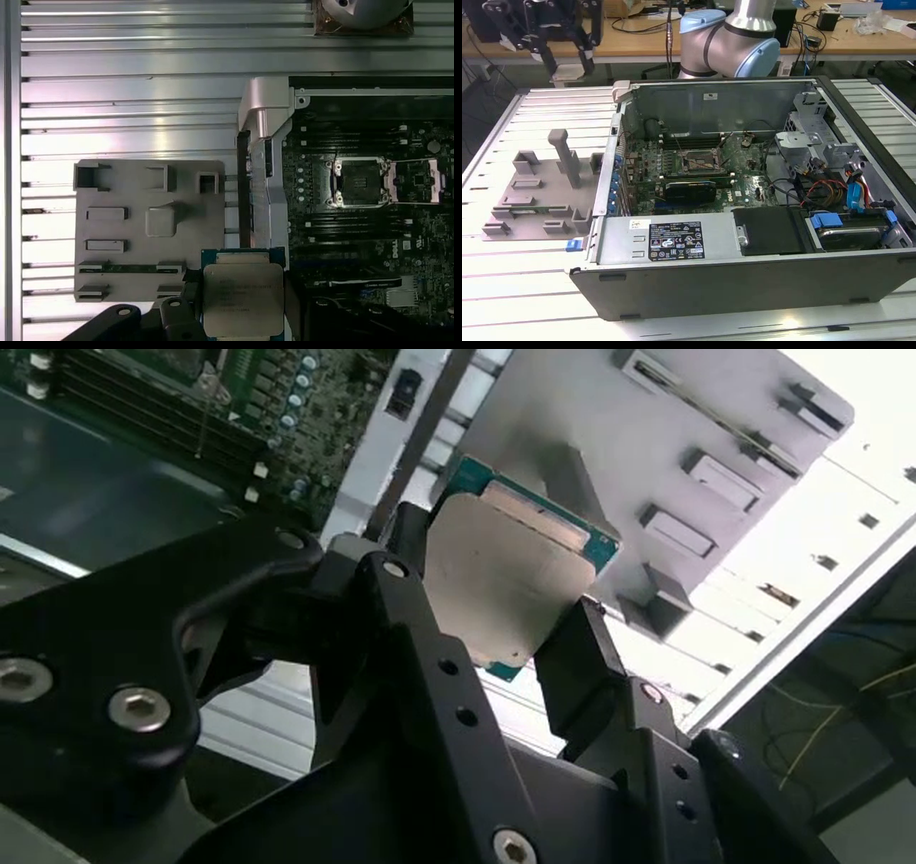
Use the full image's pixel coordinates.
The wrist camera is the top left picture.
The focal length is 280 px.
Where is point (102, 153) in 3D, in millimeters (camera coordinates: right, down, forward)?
(-186, -31, 423)

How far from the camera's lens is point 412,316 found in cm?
41.2

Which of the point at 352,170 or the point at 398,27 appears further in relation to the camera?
the point at 398,27

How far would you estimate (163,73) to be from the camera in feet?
1.414

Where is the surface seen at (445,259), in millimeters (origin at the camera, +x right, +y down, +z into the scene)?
(328, 128, 415)

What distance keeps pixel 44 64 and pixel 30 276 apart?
31.9cm

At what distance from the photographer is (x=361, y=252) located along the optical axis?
1.348ft

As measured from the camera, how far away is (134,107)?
427 mm

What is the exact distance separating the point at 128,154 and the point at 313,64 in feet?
1.044

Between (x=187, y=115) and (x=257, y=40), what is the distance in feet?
0.527

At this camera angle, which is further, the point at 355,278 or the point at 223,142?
the point at 223,142

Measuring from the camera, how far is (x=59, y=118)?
1.386ft

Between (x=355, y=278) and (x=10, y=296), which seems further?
(x=10, y=296)

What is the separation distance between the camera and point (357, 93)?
0.267 metres

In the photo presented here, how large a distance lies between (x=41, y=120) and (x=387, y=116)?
508mm

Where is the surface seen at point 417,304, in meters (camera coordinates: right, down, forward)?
(0.283, 0.191, 0.410)

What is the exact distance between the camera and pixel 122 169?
1.364ft

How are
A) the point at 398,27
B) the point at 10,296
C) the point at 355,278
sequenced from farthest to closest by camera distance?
1. the point at 398,27
2. the point at 10,296
3. the point at 355,278

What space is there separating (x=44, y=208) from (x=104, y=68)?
23.0cm

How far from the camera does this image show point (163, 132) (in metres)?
0.427

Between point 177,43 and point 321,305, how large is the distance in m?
0.427

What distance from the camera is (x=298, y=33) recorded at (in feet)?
1.453

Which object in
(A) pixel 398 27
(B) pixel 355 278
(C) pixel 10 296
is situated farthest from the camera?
(A) pixel 398 27
